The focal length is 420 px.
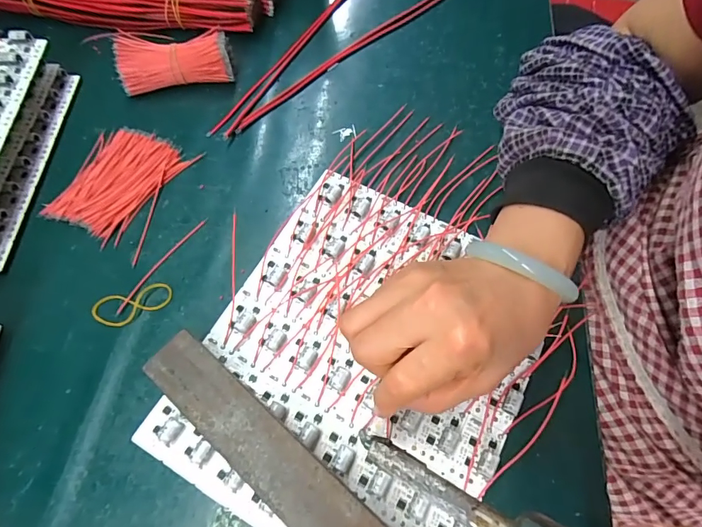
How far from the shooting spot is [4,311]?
308 millimetres

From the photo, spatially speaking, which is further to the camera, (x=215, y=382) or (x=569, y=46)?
(x=569, y=46)

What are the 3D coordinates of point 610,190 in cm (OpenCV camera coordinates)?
(16.0, -4.5, 26.2)

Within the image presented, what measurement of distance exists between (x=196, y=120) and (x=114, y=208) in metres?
0.109

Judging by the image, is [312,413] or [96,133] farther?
[96,133]

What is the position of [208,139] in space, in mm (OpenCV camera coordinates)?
(-126, -109, 374)

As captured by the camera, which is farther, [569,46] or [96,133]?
[96,133]

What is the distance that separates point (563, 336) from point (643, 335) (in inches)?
2.87

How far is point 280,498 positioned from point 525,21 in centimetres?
46.7

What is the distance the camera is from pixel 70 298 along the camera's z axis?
310 mm

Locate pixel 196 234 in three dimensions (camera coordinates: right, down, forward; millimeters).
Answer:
(-121, -23, 334)

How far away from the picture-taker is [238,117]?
0.380 meters

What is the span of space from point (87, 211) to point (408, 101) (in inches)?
11.18

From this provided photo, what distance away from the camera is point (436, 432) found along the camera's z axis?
0.266 metres

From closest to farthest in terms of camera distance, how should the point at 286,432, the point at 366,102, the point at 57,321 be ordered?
the point at 286,432
the point at 57,321
the point at 366,102

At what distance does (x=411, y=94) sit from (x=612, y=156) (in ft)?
0.615

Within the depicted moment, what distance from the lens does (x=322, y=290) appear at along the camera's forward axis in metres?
0.305

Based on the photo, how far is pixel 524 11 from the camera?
1.418 feet

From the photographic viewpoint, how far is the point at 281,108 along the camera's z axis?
1.276ft

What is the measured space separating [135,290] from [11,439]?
0.117 metres

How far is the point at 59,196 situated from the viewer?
34.4cm

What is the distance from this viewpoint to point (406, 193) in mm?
340

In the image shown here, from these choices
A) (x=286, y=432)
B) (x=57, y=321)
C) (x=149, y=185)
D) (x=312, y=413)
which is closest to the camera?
(x=286, y=432)
